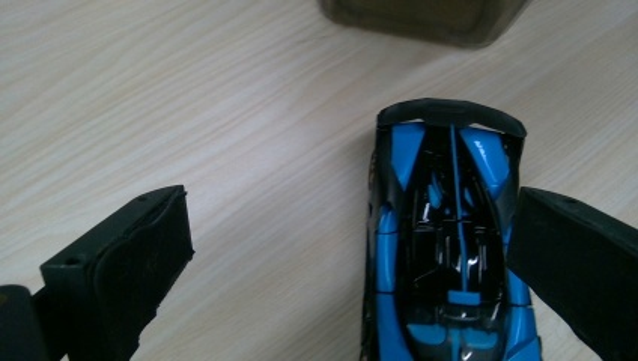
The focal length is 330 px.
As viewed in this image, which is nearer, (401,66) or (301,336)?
(301,336)

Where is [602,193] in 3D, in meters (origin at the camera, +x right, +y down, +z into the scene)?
(0.154, 0.007, 0.174)

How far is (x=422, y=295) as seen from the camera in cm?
12.6

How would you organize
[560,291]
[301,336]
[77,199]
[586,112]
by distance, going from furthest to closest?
[586,112] > [77,199] > [301,336] > [560,291]

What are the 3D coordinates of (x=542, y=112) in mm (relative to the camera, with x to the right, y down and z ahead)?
(135, -41, 193)

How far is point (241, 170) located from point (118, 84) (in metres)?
0.100

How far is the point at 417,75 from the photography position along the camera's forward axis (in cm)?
20.3

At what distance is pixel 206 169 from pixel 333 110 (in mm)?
80

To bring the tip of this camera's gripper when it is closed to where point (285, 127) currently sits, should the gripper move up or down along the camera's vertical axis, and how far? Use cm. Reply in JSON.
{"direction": "up", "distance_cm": 3.7}

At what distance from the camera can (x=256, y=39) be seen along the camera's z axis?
215 millimetres

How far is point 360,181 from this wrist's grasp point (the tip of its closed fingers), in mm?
65

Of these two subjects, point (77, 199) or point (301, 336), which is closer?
point (301, 336)

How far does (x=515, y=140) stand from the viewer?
0.479 ft

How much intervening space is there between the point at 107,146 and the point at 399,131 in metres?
0.160

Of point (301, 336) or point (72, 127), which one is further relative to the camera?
point (72, 127)

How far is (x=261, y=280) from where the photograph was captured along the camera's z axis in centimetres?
15.5

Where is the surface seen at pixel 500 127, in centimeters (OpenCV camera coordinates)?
(8.3, -2.4, 14.7)

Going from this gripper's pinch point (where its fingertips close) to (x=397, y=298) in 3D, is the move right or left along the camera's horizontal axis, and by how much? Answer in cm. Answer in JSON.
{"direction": "right", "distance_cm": 2.1}

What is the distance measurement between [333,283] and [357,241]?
0.078 ft

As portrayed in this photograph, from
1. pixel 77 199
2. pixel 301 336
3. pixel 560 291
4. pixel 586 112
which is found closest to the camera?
pixel 560 291

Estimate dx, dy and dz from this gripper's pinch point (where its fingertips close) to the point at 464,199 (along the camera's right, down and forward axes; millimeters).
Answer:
(51, 1, 24)

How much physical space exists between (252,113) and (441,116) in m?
0.105

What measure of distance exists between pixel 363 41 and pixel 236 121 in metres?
0.099

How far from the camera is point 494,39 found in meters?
0.211

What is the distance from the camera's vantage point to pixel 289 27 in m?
0.219

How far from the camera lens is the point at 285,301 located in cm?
15.2

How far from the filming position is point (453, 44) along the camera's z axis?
0.700 feet
